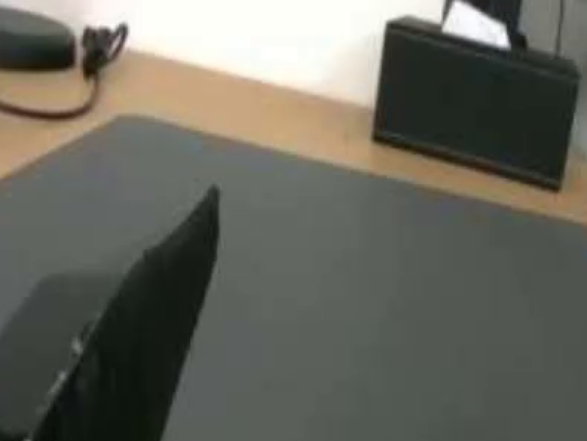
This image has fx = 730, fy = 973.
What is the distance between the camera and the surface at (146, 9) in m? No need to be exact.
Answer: 0.88
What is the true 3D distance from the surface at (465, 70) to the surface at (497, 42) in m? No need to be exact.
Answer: 0.08
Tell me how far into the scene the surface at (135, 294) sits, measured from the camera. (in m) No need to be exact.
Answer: 0.11
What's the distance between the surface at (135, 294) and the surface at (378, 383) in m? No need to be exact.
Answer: 0.26
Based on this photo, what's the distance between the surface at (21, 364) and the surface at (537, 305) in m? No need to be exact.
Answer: 0.42
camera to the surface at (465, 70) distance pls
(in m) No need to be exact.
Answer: 0.72
